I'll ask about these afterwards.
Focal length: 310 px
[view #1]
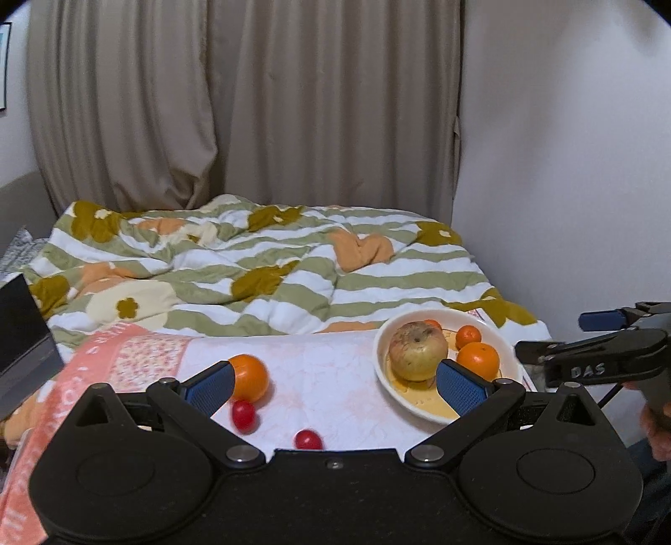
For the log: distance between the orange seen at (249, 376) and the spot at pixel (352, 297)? 54.5 centimeters
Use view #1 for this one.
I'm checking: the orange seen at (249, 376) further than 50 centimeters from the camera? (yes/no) No
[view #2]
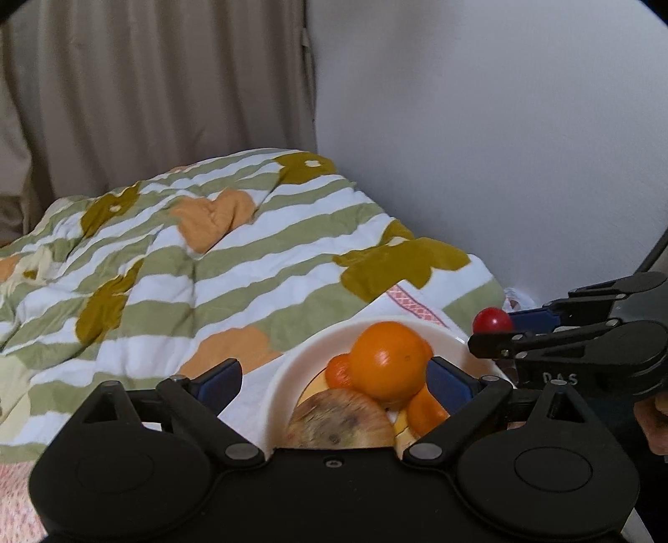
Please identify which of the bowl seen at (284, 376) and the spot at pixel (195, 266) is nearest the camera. The bowl seen at (284, 376)
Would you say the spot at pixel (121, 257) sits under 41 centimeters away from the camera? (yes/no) No
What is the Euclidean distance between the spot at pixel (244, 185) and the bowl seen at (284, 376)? 71.2 centimeters
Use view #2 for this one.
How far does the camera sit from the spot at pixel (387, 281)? 49.0 centimeters
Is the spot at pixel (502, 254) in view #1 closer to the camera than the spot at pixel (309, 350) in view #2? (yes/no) No
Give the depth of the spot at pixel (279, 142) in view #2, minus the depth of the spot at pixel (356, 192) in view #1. -22.4 centimeters
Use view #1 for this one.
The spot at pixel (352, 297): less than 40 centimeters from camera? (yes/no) No
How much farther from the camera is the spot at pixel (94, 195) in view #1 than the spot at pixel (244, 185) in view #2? 36.7 centimeters
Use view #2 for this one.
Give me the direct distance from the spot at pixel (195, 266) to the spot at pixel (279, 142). 86.7 centimeters
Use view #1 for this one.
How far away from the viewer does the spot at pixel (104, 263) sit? 81.9 centimeters
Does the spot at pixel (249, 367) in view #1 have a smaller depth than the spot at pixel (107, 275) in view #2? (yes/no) Yes
